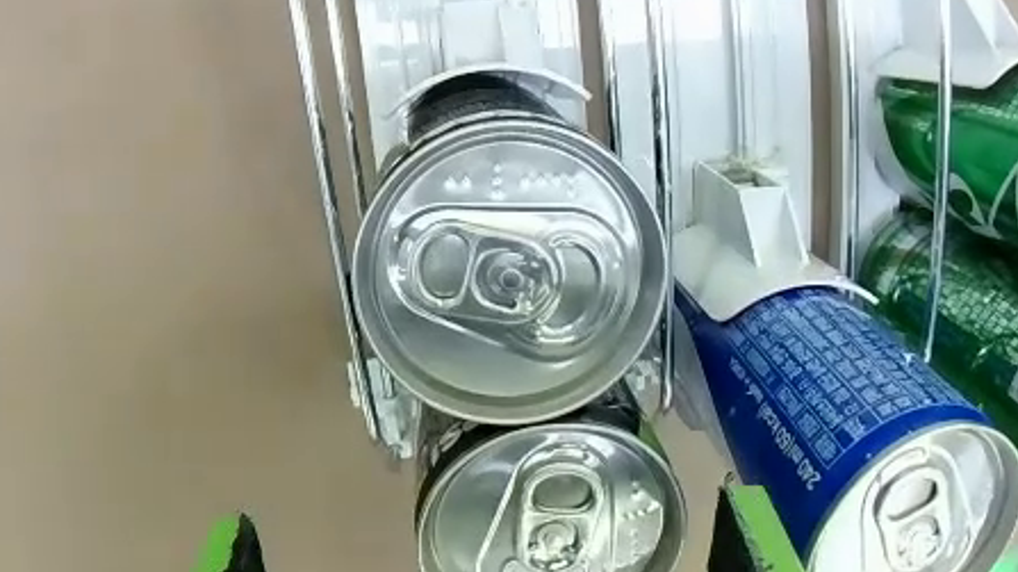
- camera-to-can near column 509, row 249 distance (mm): 131
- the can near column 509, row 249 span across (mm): 52
